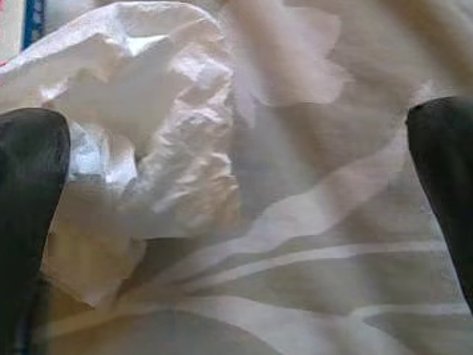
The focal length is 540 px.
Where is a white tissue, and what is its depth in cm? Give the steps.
Location: (136, 73)
Edges: (76, 19), (168, 235)
Apparent size = sqrt((168 - 76)^2 + (235 - 19)^2) = 235 px
Actual size ≈ 4.9 cm
Depth = focal length * actual size / apparent size = 540 * 4.9 / 235 = 11.3 cm
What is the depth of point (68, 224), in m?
0.116
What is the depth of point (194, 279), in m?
0.132
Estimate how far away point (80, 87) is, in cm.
10.7
